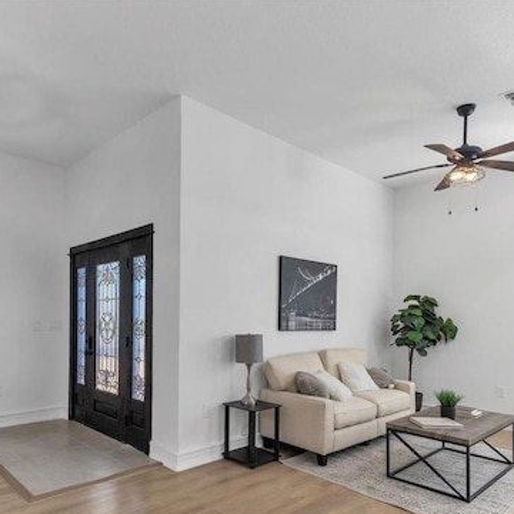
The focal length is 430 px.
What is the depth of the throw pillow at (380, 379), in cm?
505.1
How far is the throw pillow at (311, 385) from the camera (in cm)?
418.4
